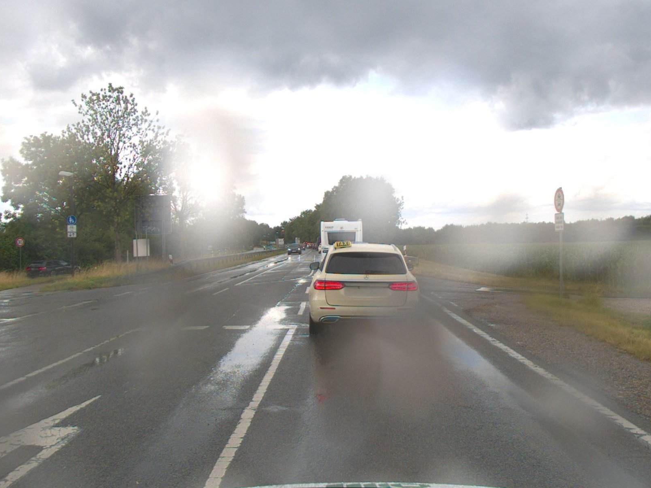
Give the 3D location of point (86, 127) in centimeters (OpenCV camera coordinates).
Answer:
(-1542, -714, 4277)

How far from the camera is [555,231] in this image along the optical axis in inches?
652

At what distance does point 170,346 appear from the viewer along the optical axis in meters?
10.3

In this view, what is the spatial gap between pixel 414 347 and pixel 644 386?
3.31m

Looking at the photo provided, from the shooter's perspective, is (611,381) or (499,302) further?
(499,302)

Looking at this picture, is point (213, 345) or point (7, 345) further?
point (7, 345)

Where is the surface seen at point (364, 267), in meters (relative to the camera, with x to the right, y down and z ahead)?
(0.60, 0.35, 10.05)

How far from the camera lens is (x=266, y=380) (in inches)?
292

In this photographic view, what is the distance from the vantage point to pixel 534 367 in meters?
8.24

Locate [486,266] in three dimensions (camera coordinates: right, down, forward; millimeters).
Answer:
(11502, 1572, 46596)

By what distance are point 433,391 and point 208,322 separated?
23.2 feet

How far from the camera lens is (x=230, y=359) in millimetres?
8948

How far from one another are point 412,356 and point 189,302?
10231mm

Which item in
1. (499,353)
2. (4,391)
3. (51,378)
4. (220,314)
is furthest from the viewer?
(220,314)

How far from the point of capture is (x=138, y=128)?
147 feet

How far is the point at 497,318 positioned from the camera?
13.8 m

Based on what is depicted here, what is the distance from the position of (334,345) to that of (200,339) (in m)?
2.48

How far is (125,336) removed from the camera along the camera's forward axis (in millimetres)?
11262

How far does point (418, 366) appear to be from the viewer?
8.32 m

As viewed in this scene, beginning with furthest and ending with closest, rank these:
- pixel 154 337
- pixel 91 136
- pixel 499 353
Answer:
pixel 91 136
pixel 154 337
pixel 499 353

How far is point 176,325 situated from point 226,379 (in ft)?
18.1

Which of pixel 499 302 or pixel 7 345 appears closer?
pixel 7 345

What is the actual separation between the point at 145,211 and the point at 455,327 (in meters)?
35.8
